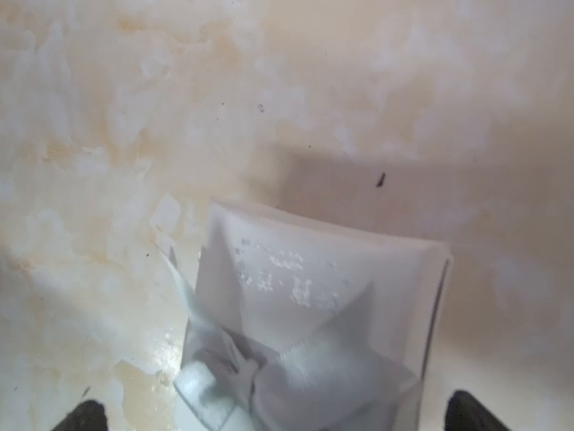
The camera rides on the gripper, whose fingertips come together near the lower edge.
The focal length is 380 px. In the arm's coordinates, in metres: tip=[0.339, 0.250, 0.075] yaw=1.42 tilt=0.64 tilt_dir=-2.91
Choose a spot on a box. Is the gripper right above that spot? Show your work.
Box: pixel (292, 276)
Going straight down, the gripper lands at: (286, 407)
Gap right in the picture ≈ 0.001 m
Gap up in the picture ≈ 0.032 m
Picture right, in the arm's axes = (cos(yaw), sin(yaw)) = (cos(1.42), sin(1.42)) = (0.150, 0.989)
Picture up, in the arm's axes = (-sin(yaw), cos(yaw)) = (-0.989, 0.150)
Move = gap right × picture right + gap up × picture up = 0.001 × (0.150, 0.989) + 0.032 × (-0.989, 0.150) = (-0.031, 0.006) m
New position = tip + move = (0.339, 0.250) + (-0.031, 0.006) = (0.308, 0.256) m
Length of the move = √((-0.031)² + 0.006²) = 0.032 m
Lined up (within 0.02 m)? 0.032 ≥ 0.02, so no
